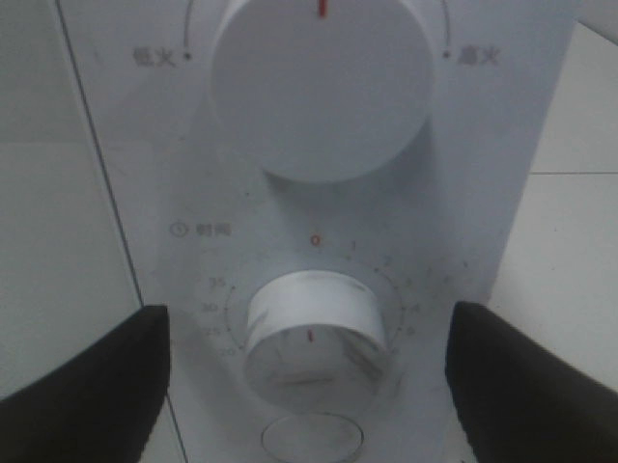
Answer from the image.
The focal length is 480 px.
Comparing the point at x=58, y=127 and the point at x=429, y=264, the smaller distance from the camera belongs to the point at x=58, y=127.
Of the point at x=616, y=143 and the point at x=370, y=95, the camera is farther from the point at x=616, y=143.
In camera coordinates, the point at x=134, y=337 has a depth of 9.7 cm.
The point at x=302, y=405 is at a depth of 12.9 cm.
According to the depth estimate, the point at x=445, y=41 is 9.1 cm from the camera.
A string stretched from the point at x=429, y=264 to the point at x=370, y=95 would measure 5.8 cm.
